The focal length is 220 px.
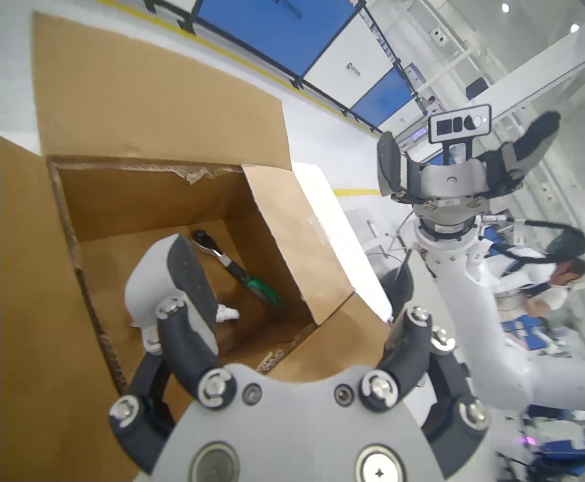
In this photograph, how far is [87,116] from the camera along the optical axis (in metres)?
0.17

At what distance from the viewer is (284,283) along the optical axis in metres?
0.38

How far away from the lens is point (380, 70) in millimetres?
3154

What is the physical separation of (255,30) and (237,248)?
2608mm

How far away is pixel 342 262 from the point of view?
674mm

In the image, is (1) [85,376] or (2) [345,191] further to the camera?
(2) [345,191]

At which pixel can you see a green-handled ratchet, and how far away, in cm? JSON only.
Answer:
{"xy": [238, 269], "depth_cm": 38.7}

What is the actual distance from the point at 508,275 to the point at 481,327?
1527 mm

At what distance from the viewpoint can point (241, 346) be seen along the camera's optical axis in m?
0.32

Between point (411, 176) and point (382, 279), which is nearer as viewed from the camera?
point (411, 176)

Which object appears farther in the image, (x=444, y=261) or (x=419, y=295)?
(x=444, y=261)

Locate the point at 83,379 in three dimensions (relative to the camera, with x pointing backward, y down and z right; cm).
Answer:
(-11.1, 7.7, -11.9)

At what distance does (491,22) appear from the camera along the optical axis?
12.827 ft

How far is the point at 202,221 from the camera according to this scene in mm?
384

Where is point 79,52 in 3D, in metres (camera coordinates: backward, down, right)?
(-0.163, -0.160, -0.186)

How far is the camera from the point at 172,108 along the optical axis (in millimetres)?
224

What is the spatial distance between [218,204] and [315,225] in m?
0.16

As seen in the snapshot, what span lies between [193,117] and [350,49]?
3.37 metres
